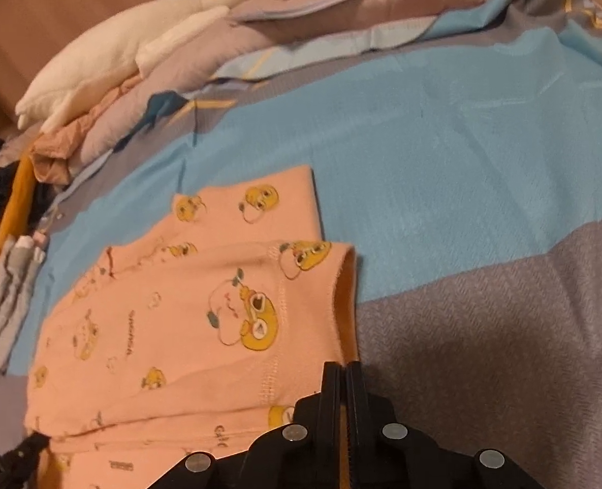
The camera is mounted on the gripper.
* **the spot at (x=446, y=159) camera range:** 17 centimetres
* **the spot at (x=378, y=74) distance to camera:** 26 centimetres
* **3D distance between the spot at (x=380, y=214) and the spot at (x=446, y=159):** 6 centimetres
* **the spot at (x=380, y=214) depth (from camera):** 17 centimetres
* **distance from camera to the spot at (x=356, y=260):** 16 centimetres
* **distance from the spot at (x=294, y=102) to the spot at (x=319, y=407):** 27 centimetres
* **range to the spot at (x=294, y=102):** 28 centimetres
